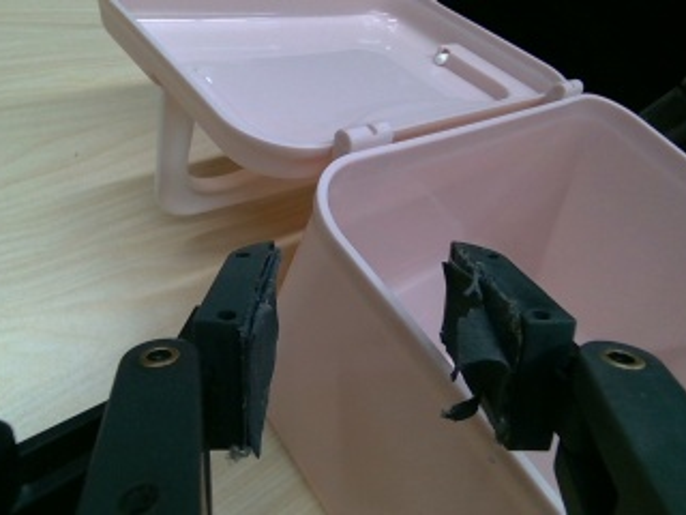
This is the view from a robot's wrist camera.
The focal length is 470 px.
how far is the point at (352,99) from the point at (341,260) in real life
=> Between the point at (341,260) and the point at (352,99), the distance is 14.6 cm.
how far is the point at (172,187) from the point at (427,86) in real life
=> Between the point at (427,86) and the point at (172,187), the distance is 16.0 cm.
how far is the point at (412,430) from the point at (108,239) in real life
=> Between the point at (108,239) and the point at (412,430), the distance is 19.0 cm.
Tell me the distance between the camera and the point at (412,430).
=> The distance between the lens and the point at (412,430) is 13.0 cm.
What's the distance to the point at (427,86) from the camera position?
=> Measured from the camera, the point at (427,86) is 28.0 cm away.
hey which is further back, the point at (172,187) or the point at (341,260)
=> Between the point at (172,187) and the point at (341,260), the object deeper in the scene is the point at (172,187).
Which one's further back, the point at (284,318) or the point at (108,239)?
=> Seen from the camera, of the point at (284,318) and the point at (108,239) the further one is the point at (108,239).
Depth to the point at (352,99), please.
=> The distance from the camera to the point at (352,99) comes out to 24.6 cm.
